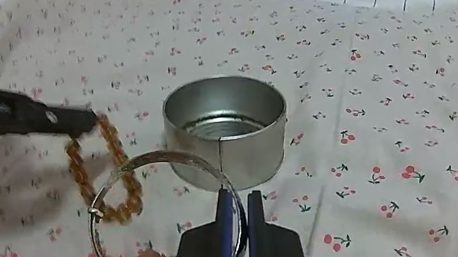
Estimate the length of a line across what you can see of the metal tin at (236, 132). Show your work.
Actual size: about 8.8 cm
Edge pixels: (165, 132), (284, 132)
Apparent size = 284 - 165 = 119 px
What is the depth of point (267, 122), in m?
0.291
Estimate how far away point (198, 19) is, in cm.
48.7
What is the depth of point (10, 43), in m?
0.443
